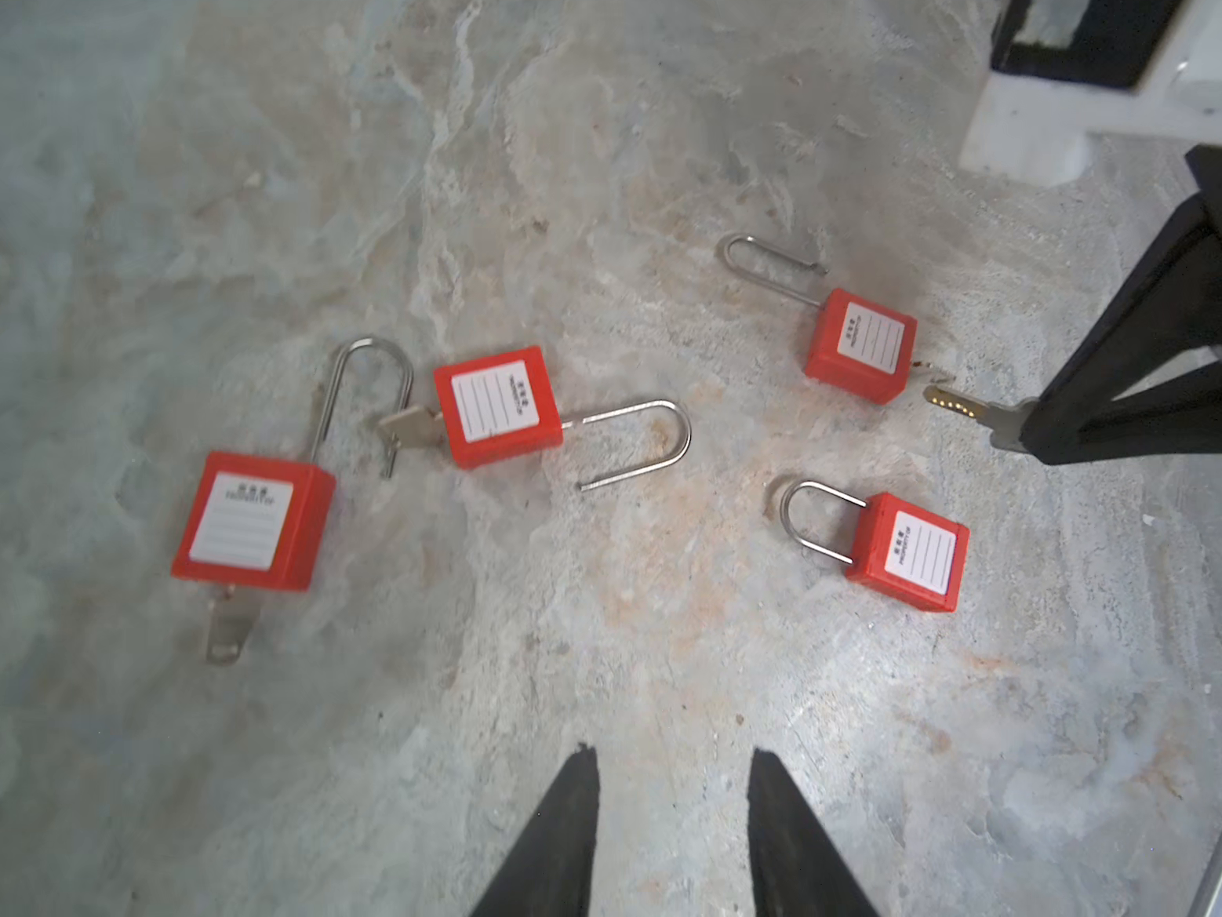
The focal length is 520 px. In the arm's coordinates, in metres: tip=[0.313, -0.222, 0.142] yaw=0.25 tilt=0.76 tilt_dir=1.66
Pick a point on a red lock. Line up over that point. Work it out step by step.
Red lock: pixel (257, 516)
Spot straight below the gripper: (618, 698)
Gap right in the picture ≈ -0.137 m
Gap up in the picture ≈ 0.065 m
Picture right, in the arm's axes = (cos(yaw), sin(yaw)) = (cos(0.25), sin(0.25)) = (0.969, 0.247)
Picture up, in the arm's axes = (-sin(yaw), cos(yaw)) = (-0.247, 0.969)
Move = gap right × picture right + gap up × picture up = -0.137 × (0.969, 0.247) + 0.065 × (-0.247, 0.969) = (-0.149, 0.029) m
New position = tip + move = (0.313, -0.222) + (-0.149, 0.029) = (0.164, -0.193) m
Length of the move = √((-0.149)² + 0.029²) = 0.152 m
Lined up already (within 0.02 m)? 0.152 ≥ 0.02, so no
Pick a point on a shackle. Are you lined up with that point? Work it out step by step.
Shackle: pixel (388, 346)
Spot straight below the gripper: (618, 698)
Gap right in the picture ≈ -0.107 m
Gap up in the picture ≈ 0.141 m
Picture right, in the arm's axes = (cos(yaw), sin(yaw)) = (cos(0.25), sin(0.25)) = (0.969, 0.247)
Picture up, in the arm's axes = (-sin(yaw), cos(yaw)) = (-0.247, 0.969)
Move = gap right × picture right + gap up × picture up = -0.107 × (0.969, 0.247) + 0.141 × (-0.247, 0.969) = (-0.139, 0.110) m
New position = tip + move = (0.313, -0.222) + (-0.139, 0.110) = (0.174, -0.112) m
Length of the move = √((-0.139)² + 0.110²) = 0.177 m
Lined up (within 0.02 m)? 0.177 ≥ 0.02, so no
